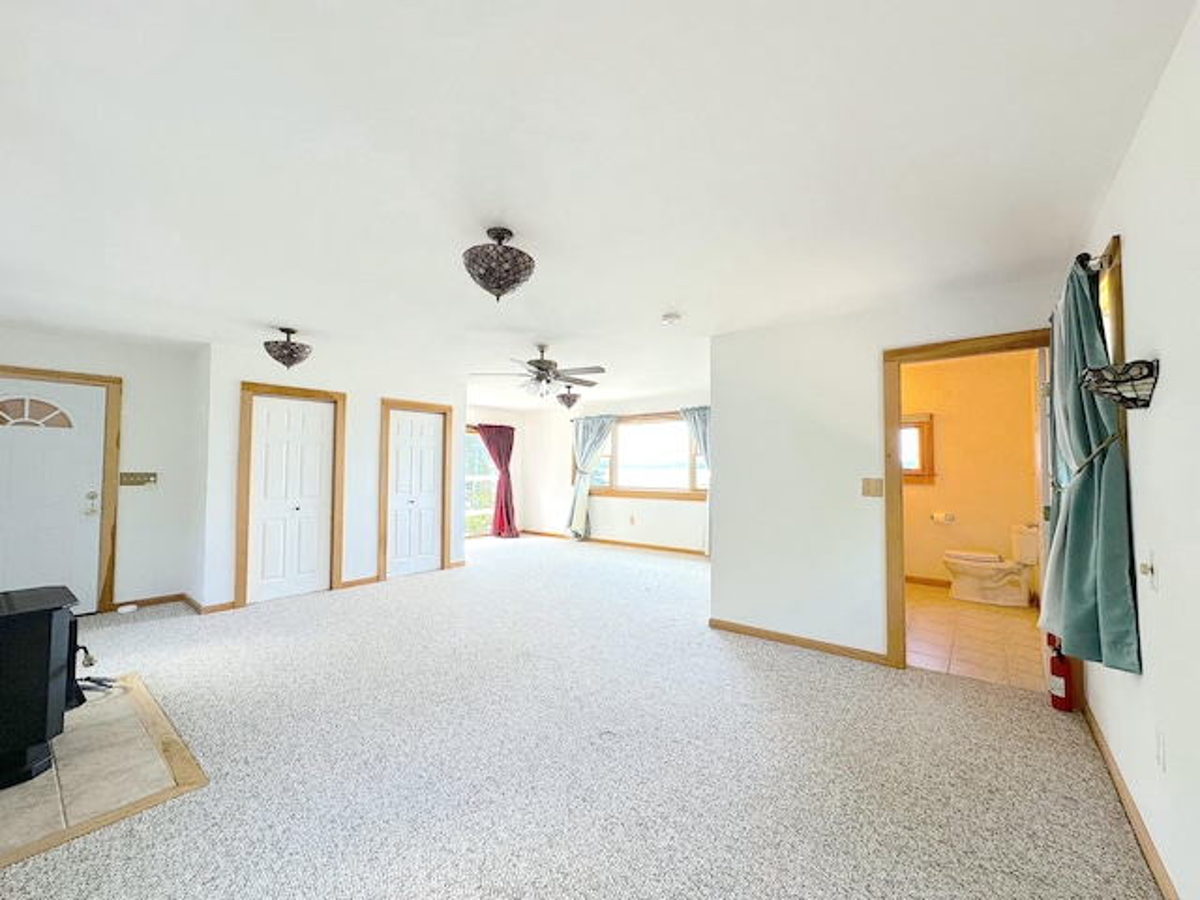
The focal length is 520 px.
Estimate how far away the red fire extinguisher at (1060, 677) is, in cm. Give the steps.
Edges: (1058, 640), (1062, 711)
True size ≈ 35.7 cm
Apparent size = sqrt((1062 - 1058)^2 + (711 - 640)^2) = 71 px
Distance from the camera = focal length * true size / apparent size = 520 * 35.7 / 71 = 261.5 cm
